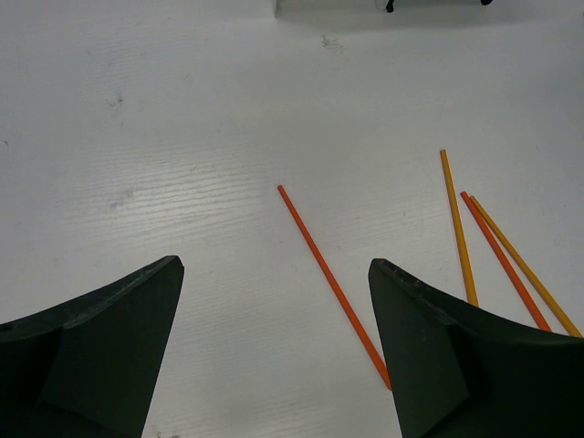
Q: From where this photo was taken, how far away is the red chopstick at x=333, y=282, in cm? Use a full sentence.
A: The distance from the camera to the red chopstick at x=333, y=282 is 29 cm.
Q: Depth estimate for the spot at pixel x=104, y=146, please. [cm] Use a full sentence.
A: In camera coordinates, the spot at pixel x=104, y=146 has a depth of 29 cm.
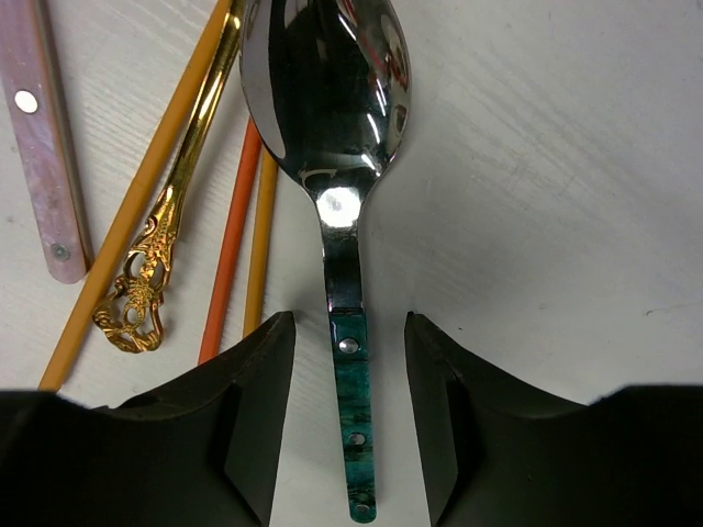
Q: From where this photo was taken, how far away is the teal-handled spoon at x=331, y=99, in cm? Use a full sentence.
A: The distance from the camera to the teal-handled spoon at x=331, y=99 is 11 cm.
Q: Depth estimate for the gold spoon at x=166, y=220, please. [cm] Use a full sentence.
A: In camera coordinates, the gold spoon at x=166, y=220 has a depth of 13 cm.
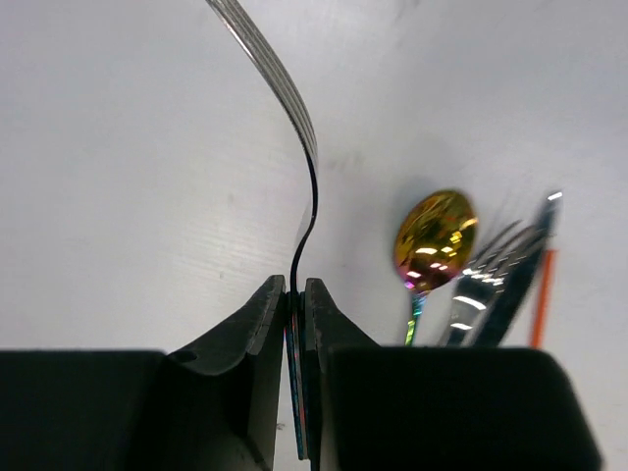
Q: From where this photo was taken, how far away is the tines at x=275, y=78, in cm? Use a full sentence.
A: The distance from the camera to the tines at x=275, y=78 is 19 cm.
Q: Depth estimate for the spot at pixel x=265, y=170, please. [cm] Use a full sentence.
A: In camera coordinates, the spot at pixel x=265, y=170 has a depth of 22 cm.
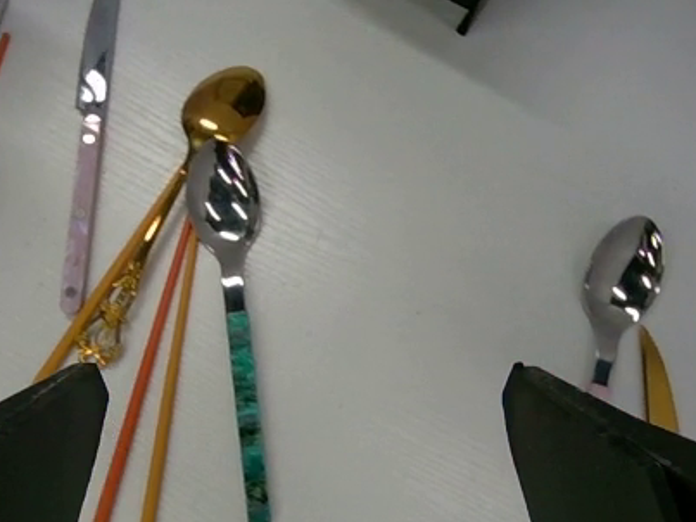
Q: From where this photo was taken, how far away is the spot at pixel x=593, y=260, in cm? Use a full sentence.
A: The distance from the camera to the spot at pixel x=593, y=260 is 39 cm.
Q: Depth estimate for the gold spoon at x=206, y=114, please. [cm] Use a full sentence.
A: In camera coordinates, the gold spoon at x=206, y=114 has a depth of 39 cm.
